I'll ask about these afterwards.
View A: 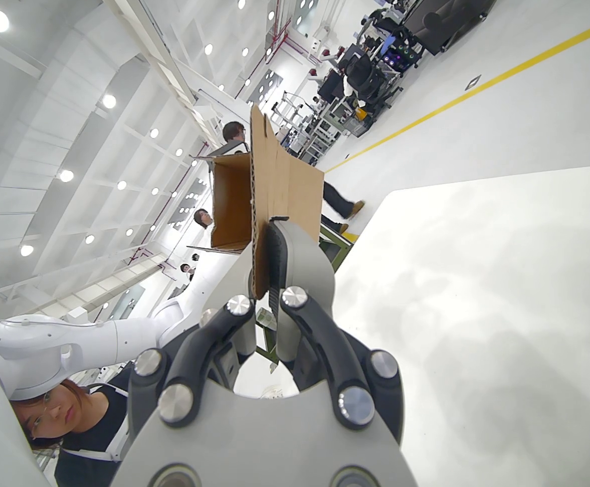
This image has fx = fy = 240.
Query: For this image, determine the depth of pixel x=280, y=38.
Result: 218.0 inches.
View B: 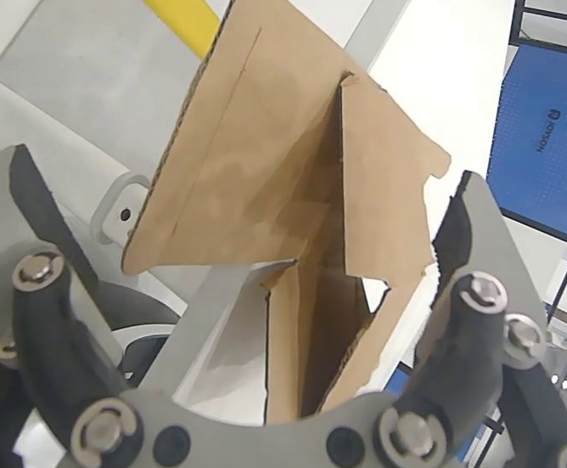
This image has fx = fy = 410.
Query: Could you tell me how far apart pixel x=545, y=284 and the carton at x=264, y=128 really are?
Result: 141.7 inches.
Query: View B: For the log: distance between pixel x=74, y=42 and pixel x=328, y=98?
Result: 26.0 inches.
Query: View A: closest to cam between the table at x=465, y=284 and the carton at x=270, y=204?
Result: The carton.
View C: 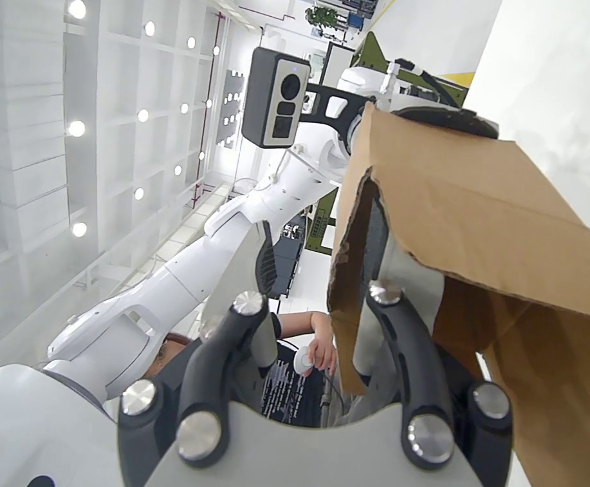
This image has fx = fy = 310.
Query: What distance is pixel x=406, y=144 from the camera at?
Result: 4.8 inches.
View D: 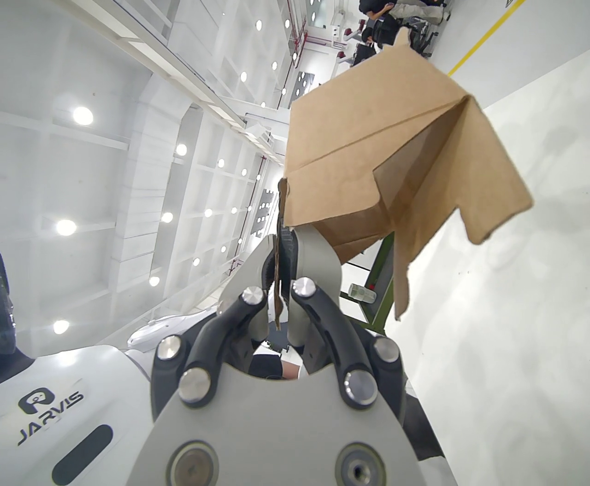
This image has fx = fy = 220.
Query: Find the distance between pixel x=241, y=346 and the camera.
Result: 3.0 inches.
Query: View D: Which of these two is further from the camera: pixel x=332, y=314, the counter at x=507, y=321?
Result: The counter at x=507, y=321.
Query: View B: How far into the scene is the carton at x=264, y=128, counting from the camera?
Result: 4.4 inches.
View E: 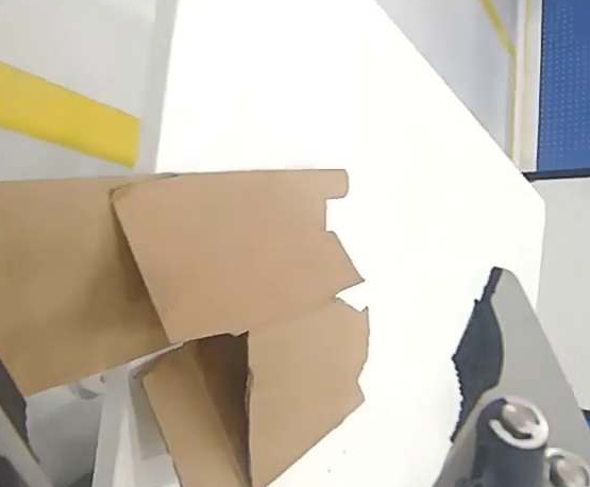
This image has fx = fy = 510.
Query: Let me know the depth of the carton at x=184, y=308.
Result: 7.8 inches.
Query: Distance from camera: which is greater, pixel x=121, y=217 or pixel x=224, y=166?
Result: Pixel x=224, y=166.
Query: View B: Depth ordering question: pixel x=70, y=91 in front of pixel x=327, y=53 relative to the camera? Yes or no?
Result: No.
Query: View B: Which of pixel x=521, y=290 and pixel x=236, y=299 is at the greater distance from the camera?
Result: Pixel x=236, y=299.
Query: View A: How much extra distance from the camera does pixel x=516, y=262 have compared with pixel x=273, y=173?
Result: 6.4 inches.
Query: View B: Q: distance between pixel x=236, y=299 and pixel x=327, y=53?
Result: 3.6 inches.
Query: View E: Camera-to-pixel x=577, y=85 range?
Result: 134.8 inches.
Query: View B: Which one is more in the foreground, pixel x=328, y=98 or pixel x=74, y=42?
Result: Pixel x=328, y=98.
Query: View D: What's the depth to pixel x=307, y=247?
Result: 4.0 inches.
